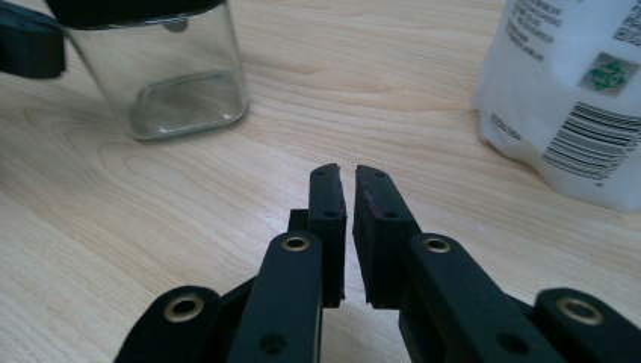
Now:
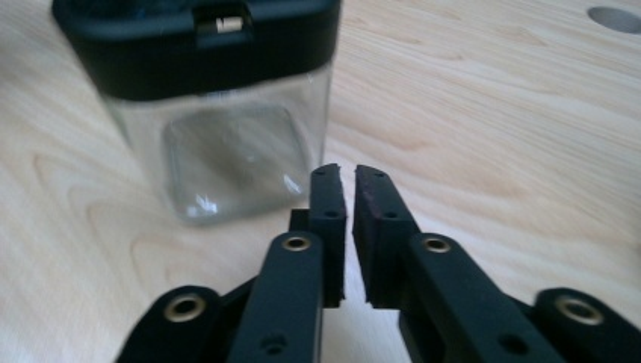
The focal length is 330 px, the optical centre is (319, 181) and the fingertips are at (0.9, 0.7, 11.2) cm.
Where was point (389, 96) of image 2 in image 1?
[298, 43]
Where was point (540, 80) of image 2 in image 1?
[422, 21]
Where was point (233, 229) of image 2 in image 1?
[175, 144]
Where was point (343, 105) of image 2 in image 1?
[261, 53]
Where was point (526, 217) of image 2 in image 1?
[392, 101]
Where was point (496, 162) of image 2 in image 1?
[376, 74]
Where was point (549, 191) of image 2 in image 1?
[413, 86]
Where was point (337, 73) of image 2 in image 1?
[259, 34]
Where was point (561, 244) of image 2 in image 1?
[415, 113]
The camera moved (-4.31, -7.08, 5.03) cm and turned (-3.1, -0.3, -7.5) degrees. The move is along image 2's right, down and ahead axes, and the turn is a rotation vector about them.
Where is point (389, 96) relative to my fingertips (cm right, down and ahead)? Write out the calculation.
Match in image 1: (298, 43)
Lens distortion: small
Without the rotation = (298, 43) rotated by (3.1, 0.3, 7.5) degrees = (319, 20)
Shift in y = 20 - 96 = -76 px
Pixels from centre = 20 - 181 = -161 px
Depth = (focal length × move down - pixels from centre × move ahead) / shift = (330 × (-7.08) - (-161) × 5.03) / (-76) = (-2336.4 - (-809.83)) / (-76) = -1526.57 / (-76) = 20.1 cm
Right of the camera = (x - centre x) × depth / focal length = (389 - 319) × 20.1 / 330 = 4.3 cm
Down from the camera = (y - centre y) × depth / focal length = (96 - 181) × 20.1 / 330 = -5.2 cm
Offset = (right, down, depth) - fingertips = (4.3, -5.2, 20.1) - (0.9, 0.7, 11.2) = (3.4, -5.9, 8.9) cm
Between the fingers? no
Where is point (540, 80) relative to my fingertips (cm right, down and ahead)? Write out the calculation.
Match in image 1: (422, 21)
Lens distortion: small
Without the rotation = (422, 21) rotated by (3.1, 0.3, 7.5) degrees = (449, 14)
Shift in x = 449 - 540 = -91 px
Pixels from centre = 449 - 319 = 130 px
Depth = (focal length × move right - pixels from centre × move ahead) / shift = (330 × (-4.31) - 130 × 5.03) / (-91) = (-1422.3 - 653.9) / (-91) = -2076.2 / (-91) = 22.8 cm
Right of the camera = (x - centre x) × depth / focal length = (540 - 319) × 22.8 / 330 = 15.3 cm
Down from the camera = (y - centre y) × depth / focal length = (80 - 181) × 22.8 / 330 = -7.0 cm
Offset = (right, down, depth) - fingertips = (15.3, -7.0, 22.8) - (0.9, 0.7, 11.2) = (14.4, -7.7, 11.6) cm
Between the fingers? no
